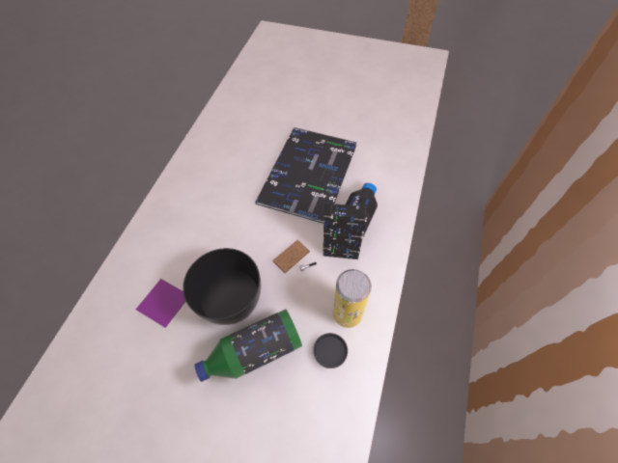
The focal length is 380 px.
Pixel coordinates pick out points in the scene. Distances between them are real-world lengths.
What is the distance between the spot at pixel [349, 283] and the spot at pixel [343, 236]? 12 cm
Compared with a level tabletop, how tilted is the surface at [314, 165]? 0 degrees
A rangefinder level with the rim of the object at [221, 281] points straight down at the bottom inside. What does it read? 7 cm
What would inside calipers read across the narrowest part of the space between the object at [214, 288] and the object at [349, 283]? 13 cm
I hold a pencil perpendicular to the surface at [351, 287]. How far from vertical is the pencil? 0 degrees
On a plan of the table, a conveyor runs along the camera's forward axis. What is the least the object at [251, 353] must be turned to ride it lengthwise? 66 degrees
